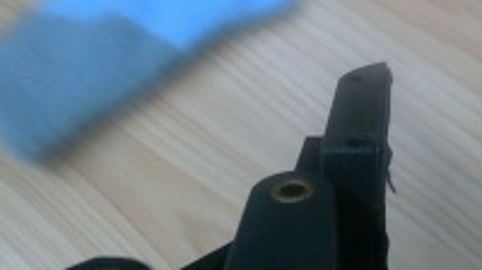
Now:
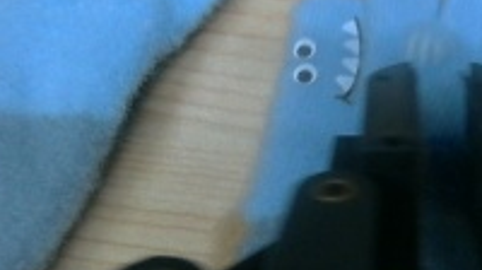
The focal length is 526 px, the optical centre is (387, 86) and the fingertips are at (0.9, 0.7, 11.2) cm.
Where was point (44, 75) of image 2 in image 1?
[163, 9]
